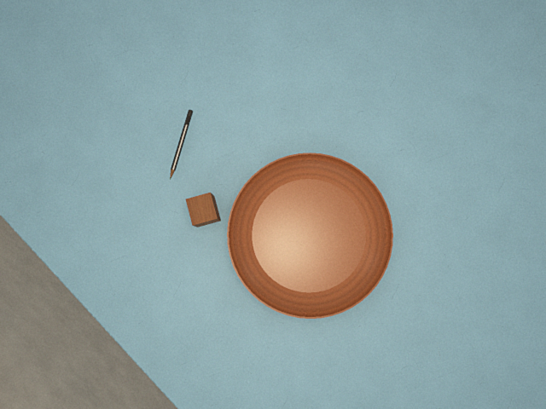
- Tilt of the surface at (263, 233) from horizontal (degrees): 0
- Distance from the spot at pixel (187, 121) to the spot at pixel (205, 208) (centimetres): 14.4
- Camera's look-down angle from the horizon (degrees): 84
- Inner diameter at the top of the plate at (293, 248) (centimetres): 22.9
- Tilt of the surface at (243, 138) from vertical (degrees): 90
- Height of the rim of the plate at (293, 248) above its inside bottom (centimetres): 2.7
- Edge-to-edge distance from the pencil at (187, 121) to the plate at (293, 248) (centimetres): 10.5
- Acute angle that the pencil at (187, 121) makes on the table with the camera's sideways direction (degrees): 74
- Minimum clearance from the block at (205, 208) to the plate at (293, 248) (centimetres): 1.4
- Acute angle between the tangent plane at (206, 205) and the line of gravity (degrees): 90
